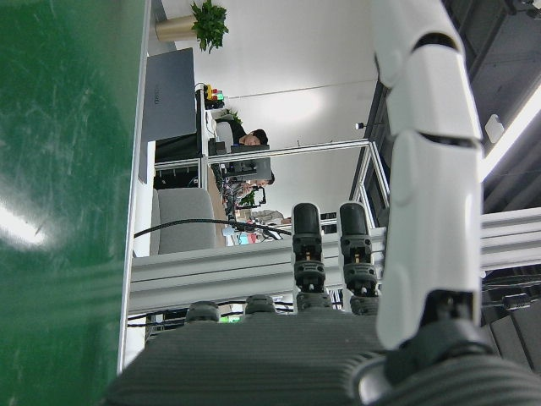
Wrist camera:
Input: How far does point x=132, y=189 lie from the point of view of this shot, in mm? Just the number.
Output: 354
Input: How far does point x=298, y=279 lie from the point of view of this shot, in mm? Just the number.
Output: 217
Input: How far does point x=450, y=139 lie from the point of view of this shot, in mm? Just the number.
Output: 80
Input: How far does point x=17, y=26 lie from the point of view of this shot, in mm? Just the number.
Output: 194
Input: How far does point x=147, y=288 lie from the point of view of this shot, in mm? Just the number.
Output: 446
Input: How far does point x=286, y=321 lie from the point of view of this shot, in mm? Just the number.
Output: 110
